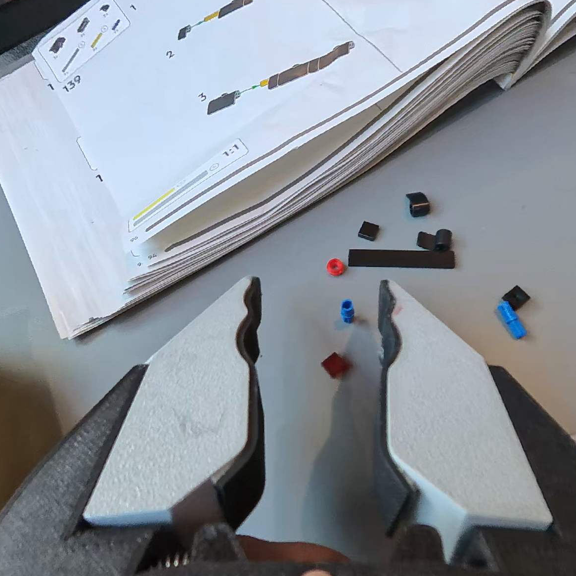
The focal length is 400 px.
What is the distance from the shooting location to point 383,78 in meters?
0.183

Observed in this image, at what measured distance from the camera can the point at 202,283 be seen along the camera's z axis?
0.194 metres

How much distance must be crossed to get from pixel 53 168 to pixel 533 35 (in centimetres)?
25.8

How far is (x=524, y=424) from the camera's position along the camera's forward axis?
0.072 metres

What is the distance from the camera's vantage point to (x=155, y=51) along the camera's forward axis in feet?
0.795

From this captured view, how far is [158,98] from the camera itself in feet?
0.747

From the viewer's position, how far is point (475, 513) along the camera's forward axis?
0.058m

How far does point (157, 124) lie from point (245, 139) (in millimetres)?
61

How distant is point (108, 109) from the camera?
0.239m

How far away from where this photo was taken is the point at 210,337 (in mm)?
103

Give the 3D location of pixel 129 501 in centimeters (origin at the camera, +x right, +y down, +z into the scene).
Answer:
(-2.5, 3.5, 6.4)

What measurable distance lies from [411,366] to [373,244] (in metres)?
0.108

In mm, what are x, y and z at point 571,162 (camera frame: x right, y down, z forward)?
(142, -62, 193)

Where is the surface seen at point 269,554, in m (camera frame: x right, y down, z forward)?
(-0.006, 0.095, 0.135)

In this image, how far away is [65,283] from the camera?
0.200 m
